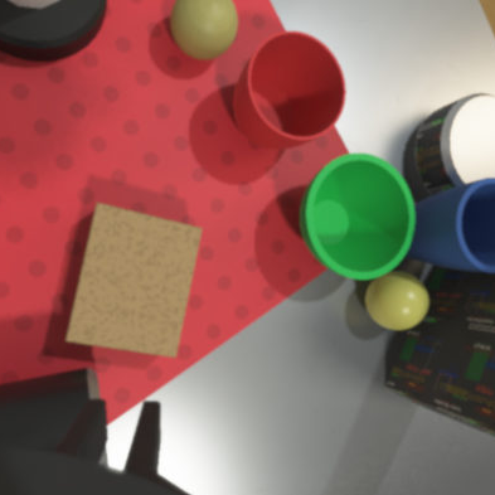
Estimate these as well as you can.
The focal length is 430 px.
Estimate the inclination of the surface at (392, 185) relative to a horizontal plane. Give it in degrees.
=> 77
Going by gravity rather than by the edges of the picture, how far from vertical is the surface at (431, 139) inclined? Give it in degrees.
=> 0
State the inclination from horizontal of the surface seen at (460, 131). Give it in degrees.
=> 0
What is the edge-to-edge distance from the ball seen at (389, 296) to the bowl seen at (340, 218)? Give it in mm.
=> 16
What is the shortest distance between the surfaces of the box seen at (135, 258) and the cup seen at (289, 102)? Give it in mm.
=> 68
